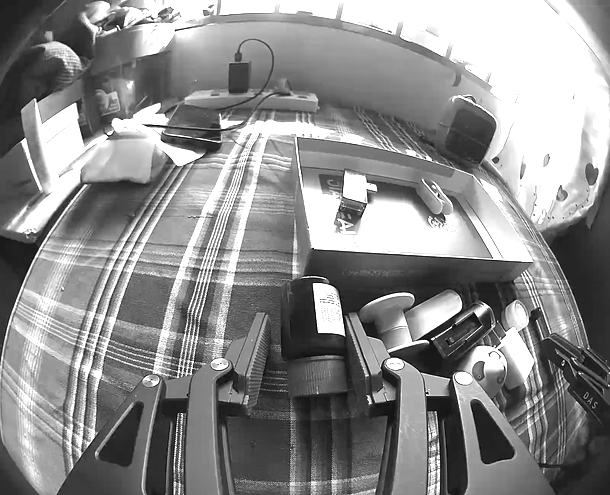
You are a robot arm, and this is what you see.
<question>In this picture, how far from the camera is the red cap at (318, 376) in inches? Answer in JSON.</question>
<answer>{"value_in": 3.6}</answer>
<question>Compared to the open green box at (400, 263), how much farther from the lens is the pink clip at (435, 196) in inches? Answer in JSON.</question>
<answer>{"value_in": 3.2}</answer>
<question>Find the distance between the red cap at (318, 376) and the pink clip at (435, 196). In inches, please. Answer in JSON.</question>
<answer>{"value_in": 8.4}</answer>
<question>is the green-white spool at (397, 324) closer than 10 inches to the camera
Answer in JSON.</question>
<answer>{"value": true}</answer>
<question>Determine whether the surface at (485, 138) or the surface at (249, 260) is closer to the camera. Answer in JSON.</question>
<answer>{"value": "surface at (249, 260)"}</answer>
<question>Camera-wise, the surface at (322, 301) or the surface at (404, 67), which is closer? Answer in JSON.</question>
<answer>{"value": "surface at (322, 301)"}</answer>
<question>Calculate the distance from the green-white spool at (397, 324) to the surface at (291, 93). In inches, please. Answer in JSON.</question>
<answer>{"value_in": 17.7}</answer>
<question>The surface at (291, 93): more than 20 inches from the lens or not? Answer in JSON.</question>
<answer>{"value": false}</answer>
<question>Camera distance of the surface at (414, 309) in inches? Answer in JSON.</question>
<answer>{"value_in": 4.9}</answer>
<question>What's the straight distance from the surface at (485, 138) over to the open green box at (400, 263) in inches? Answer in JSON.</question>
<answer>{"value_in": 16.4}</answer>
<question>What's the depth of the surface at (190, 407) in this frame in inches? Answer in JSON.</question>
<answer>{"value_in": 2.1}</answer>
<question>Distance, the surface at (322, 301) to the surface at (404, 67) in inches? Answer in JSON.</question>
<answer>{"value_in": 23.2}</answer>
